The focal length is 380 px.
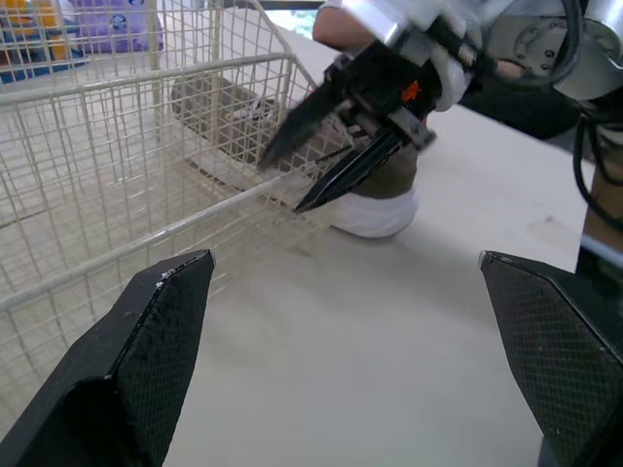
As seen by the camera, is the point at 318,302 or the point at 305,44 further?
the point at 305,44

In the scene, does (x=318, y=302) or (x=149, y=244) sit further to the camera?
(x=318, y=302)

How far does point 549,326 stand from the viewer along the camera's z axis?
0.072m

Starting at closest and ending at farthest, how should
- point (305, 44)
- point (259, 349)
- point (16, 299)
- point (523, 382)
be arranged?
point (523, 382), point (16, 299), point (259, 349), point (305, 44)

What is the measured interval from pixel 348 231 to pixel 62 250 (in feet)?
0.716

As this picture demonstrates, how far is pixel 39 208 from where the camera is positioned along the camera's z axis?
28.8 cm

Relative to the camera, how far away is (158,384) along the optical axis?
0.218 feet

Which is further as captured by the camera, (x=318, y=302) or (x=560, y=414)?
(x=318, y=302)

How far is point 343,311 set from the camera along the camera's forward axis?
0.909ft

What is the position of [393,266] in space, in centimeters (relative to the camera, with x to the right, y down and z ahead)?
(6.7, 2.7, 32.4)

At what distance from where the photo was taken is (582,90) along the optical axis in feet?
0.875

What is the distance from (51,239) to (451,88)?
0.958 feet

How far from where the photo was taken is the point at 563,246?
1.319 ft

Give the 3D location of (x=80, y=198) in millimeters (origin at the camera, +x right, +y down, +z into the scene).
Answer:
(-187, -28, 303)

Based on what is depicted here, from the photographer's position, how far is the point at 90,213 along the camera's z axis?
0.295 m

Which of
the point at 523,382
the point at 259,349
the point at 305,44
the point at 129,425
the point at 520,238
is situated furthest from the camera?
the point at 305,44

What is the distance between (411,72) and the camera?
22.7 cm

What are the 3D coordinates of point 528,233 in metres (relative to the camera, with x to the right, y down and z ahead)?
(0.229, -0.001, 0.407)

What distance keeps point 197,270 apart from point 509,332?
7.2 cm

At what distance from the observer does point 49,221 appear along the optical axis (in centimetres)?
28.1

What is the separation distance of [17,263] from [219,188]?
16.1cm

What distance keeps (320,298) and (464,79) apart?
0.582 feet
